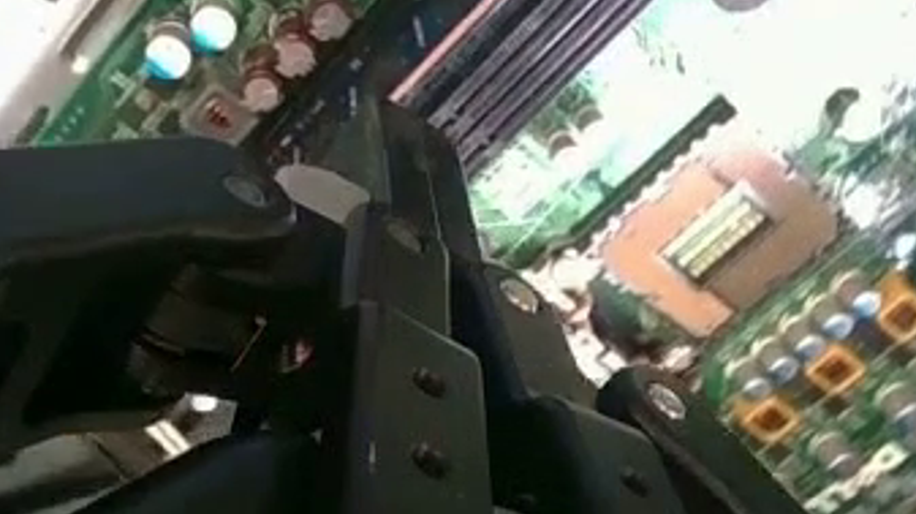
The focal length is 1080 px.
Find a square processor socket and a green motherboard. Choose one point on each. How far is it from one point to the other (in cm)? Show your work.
Square processor socket: pixel (729, 221), depth ≈ 21.9 cm
Green motherboard: pixel (876, 180), depth ≈ 21.7 cm
Difference across the image ≈ 3.1 cm
Depth difference = 21.9 − 21.7 = 0.2 cm
Total distance = √(difference across the image² + depth difference²) = √(3.1² + 0.2²) = 3.1 cm
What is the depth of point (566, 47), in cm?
19.3
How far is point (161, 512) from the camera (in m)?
0.075
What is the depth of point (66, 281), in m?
0.089
